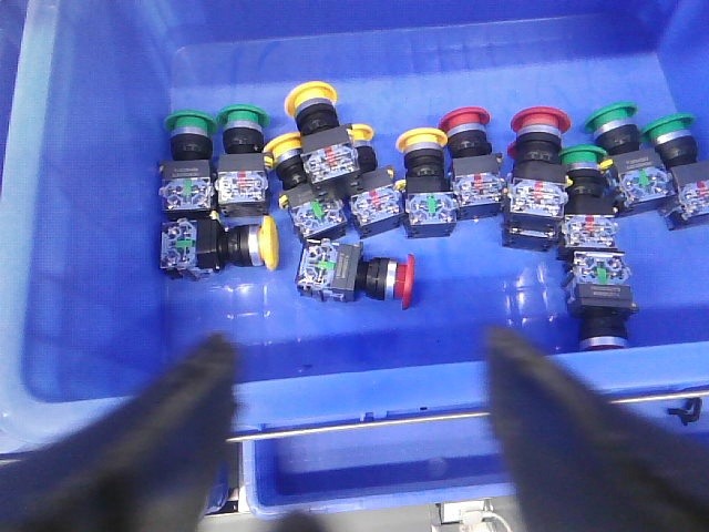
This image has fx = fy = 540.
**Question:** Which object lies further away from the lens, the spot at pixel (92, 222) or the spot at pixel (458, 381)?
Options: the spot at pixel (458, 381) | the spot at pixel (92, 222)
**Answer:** the spot at pixel (92, 222)

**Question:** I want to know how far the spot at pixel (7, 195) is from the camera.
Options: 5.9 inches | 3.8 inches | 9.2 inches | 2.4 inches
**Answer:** 9.2 inches

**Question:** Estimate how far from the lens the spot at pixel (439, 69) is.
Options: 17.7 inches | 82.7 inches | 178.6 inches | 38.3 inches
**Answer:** 17.7 inches

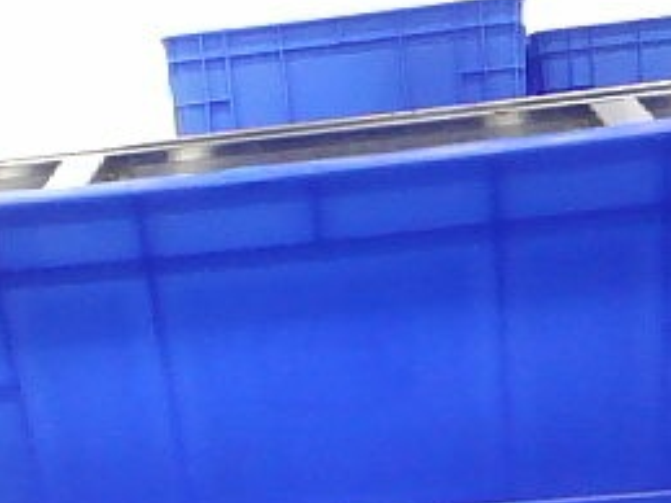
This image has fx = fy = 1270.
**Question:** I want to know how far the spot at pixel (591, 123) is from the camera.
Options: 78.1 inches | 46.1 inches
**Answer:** 46.1 inches

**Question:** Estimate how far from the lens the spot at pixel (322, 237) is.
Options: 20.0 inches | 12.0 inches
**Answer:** 20.0 inches

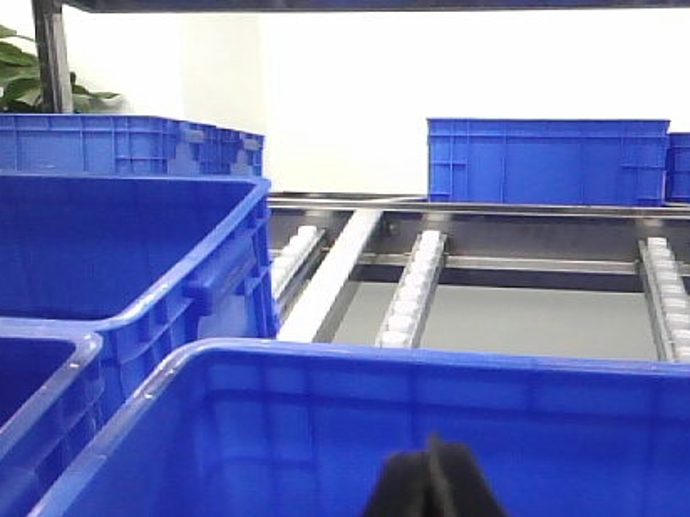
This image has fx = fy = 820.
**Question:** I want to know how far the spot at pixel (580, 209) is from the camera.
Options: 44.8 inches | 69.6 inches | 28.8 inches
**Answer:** 44.8 inches

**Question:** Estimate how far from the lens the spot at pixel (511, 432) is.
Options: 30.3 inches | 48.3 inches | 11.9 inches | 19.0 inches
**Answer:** 19.0 inches

